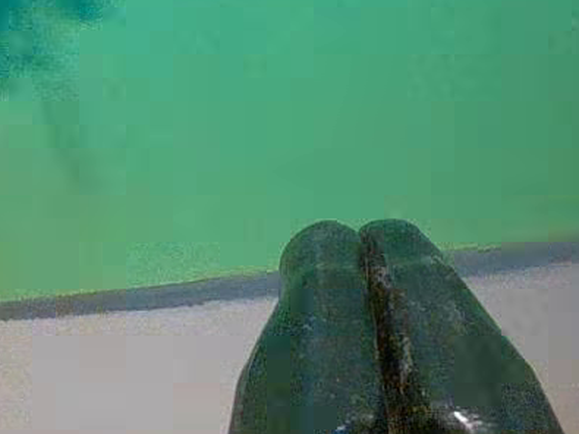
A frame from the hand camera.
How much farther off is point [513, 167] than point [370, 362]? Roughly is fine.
around 27 centimeters

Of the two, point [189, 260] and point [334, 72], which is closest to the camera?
point [334, 72]

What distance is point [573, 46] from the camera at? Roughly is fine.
around 30 centimeters

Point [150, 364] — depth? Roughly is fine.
around 37 centimeters

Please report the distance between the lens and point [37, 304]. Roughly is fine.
around 33 centimeters

